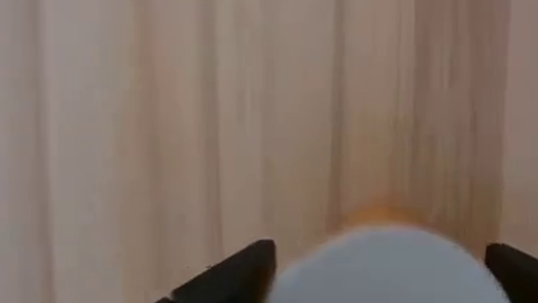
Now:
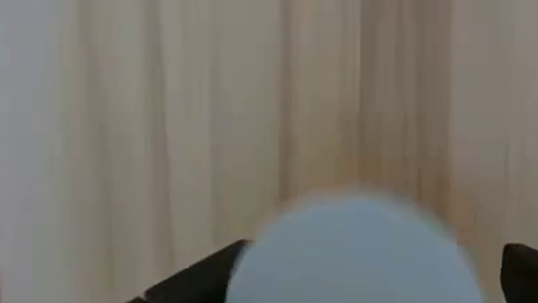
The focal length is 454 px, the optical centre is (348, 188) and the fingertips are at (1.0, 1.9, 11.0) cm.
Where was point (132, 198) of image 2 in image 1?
[181, 196]
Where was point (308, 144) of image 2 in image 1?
[359, 145]
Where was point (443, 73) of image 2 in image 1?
[497, 79]
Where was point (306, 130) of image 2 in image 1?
[358, 132]
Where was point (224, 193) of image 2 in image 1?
[273, 191]
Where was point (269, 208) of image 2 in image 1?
[317, 207]
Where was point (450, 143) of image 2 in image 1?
[503, 147]
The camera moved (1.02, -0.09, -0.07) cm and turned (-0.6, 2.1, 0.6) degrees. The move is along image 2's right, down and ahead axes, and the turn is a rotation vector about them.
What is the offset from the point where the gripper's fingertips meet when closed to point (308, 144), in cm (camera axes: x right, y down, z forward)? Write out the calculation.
Same point in image 1: (359, 145)
Lens distortion: small
With the camera's turn undone = (359, 145) rotated by (0.6, -2.1, -0.6) degrees = (342, 140)
Shift in x = 342 − 308 = 34 px
Pixels from centre = 342 − 348 = -6 px
Depth = (focal length × move right − pixels from centre × move ahead) ÷ shift = (454 × 1.02 − (-6) × (-0.07)) ÷ 34 = (463.08 − 0.42) ÷ 34 = 462.66 ÷ 34 = 13.6 cm
Right of the camera = (x − centre x) × depth ÷ focal length = (308 − 348) × 13.6 ÷ 454 = -1.2 cm
Down from the camera = (y − centre y) × depth ÷ focal length = (144 − 188) × 13.6 ÷ 454 = -1.3 cm
Offset = (right, down, depth) − fingertips = (-1.2, -1.3, 13.6) − (1.0, 1.9, 11.0) = (-2.2, -3.2, 2.6) cm
Between the fingers? no
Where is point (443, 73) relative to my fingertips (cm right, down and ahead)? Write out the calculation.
Same point in image 1: (497, 79)
Lens distortion: small
With the camera's turn undone = (497, 79) rotated by (0.6, -2.1, -0.6) degrees = (478, 74)
Shift in x = 478 − 443 = 35 px
Pixels from centre = 478 − 348 = 130 px
Depth = (focal length × move right − pixels from centre × move ahead) ÷ shift = (454 × 1.02 − 130 × (-0.07)) ÷ 35 = (463.08 − (-9.1)) ÷ 35 = 472.18 ÷ 35 = 13.5 cm
Right of the camera = (x − centre x) × depth ÷ focal length = (443 − 348) × 13.5 ÷ 454 = 2.8 cm
Down from the camera = (y − centre y) × depth ÷ focal length = (73 − 188) × 13.5 ÷ 454 = -3.4 cm
Offset = (right, down, depth) − fingertips = (2.8, -3.4, 13.5) − (1.0, 1.9, 11.0) = (1.8, -5.3, 2.5) cm
Between the fingers? no
